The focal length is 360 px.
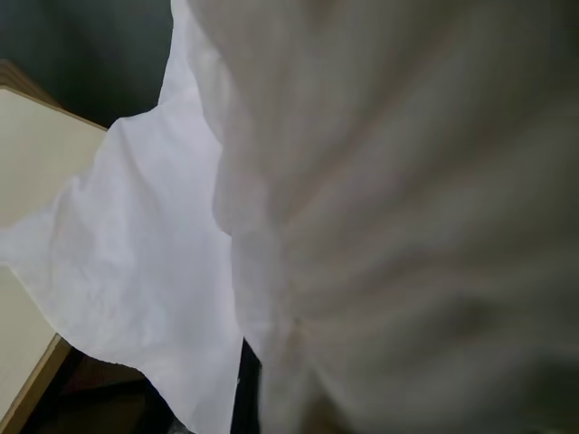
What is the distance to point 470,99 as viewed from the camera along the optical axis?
102 millimetres

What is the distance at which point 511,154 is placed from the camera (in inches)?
3.86

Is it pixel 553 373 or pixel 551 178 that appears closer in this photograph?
pixel 553 373

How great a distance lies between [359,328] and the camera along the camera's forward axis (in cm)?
8.3

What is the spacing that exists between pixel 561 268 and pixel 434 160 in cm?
4.4

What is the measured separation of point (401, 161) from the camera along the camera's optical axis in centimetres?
10.7

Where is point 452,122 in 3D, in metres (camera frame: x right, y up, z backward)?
(0.048, 0.027, -0.101)

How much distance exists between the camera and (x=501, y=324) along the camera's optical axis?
73mm

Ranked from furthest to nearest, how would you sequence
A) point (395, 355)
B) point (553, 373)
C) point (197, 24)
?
point (197, 24), point (395, 355), point (553, 373)

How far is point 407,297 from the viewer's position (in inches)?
3.52

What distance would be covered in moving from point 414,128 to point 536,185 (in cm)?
3.5

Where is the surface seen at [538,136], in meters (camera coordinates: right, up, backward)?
(0.069, 0.022, -0.097)

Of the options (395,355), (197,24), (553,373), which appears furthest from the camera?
(197,24)

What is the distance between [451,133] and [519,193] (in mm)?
24

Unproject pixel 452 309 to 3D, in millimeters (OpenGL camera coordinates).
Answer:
(39, -21, -83)

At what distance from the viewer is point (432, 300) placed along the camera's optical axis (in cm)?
8.7

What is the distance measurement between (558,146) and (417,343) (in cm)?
6.5

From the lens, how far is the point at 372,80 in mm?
114

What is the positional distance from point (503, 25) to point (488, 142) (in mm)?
35

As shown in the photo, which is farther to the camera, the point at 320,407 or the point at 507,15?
the point at 507,15

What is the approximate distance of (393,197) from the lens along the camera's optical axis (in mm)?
110

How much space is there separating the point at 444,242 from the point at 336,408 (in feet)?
0.183

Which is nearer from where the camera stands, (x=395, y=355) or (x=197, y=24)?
(x=395, y=355)
